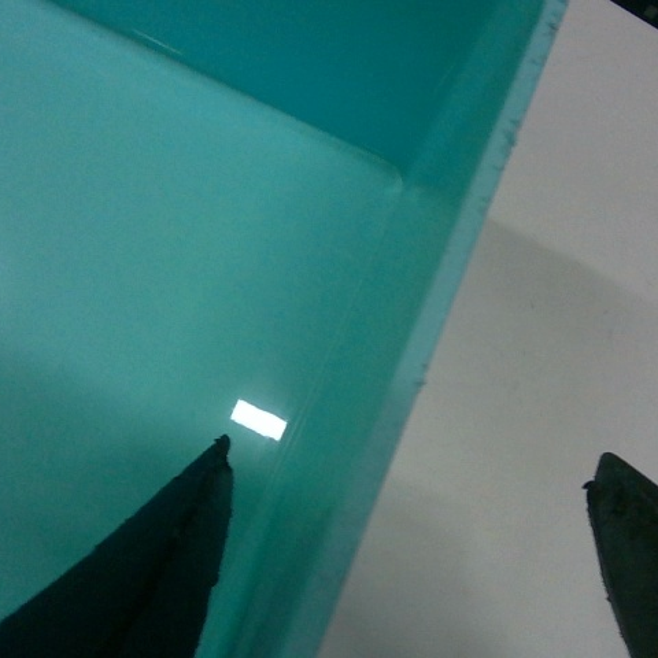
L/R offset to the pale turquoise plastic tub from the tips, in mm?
left 55
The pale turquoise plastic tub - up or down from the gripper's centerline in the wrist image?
up
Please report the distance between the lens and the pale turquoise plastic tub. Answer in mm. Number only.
173
